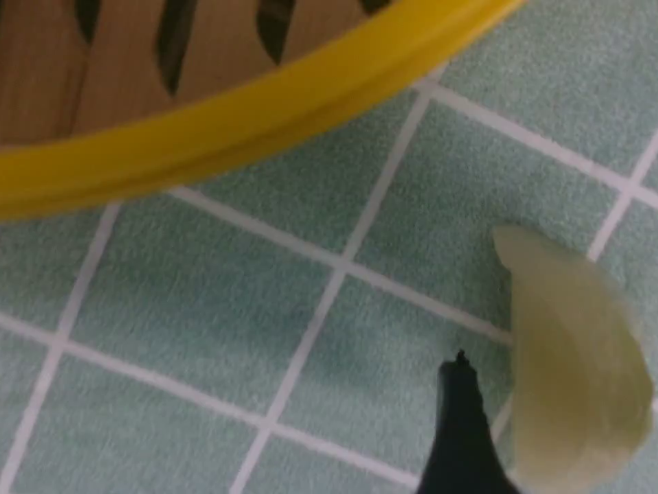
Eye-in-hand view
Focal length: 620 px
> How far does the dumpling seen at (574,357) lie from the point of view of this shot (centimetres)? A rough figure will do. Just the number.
12
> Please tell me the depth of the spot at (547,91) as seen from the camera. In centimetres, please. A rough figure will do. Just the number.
14
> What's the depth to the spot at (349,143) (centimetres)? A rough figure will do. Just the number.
14
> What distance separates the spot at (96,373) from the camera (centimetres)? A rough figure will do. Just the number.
14
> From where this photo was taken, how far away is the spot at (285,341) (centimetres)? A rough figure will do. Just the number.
14
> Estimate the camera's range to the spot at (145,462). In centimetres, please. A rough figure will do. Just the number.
15
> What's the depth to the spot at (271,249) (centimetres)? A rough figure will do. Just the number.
14
